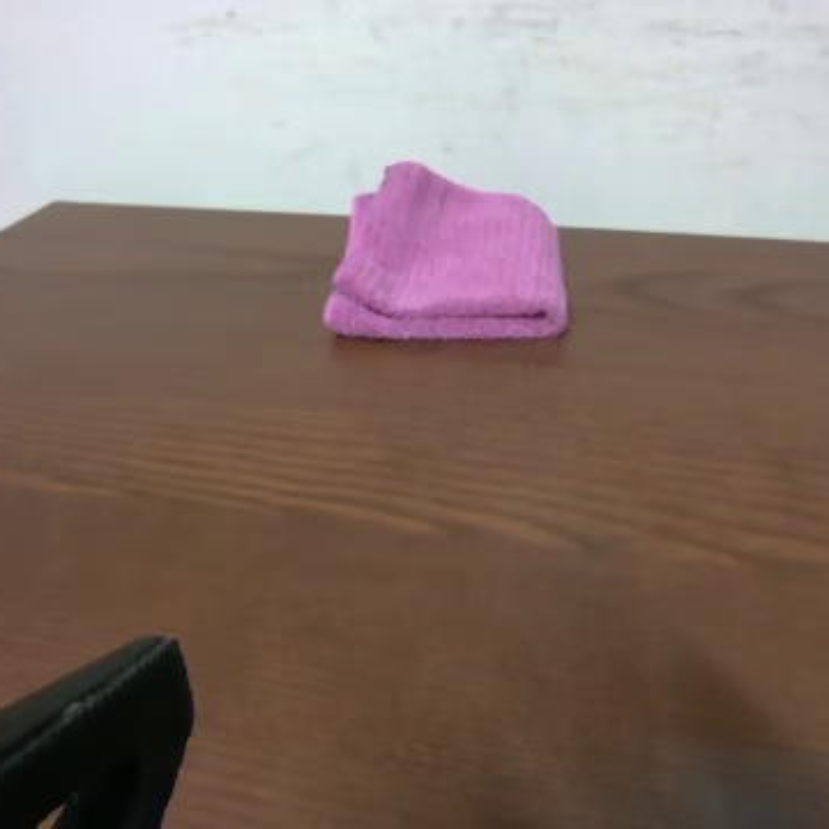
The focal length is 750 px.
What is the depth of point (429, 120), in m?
0.621
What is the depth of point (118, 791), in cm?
8.3
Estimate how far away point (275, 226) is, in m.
0.629
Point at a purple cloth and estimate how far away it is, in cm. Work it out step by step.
Position in the image: (452, 263)
Edges: (346, 251), (558, 251)
Size in the image = 558 - 346 = 212 px
Real size ≈ 14.1 cm
Depth = focal length * real size / size in the image = 750 * 14.1 / 212 = 49.9 cm
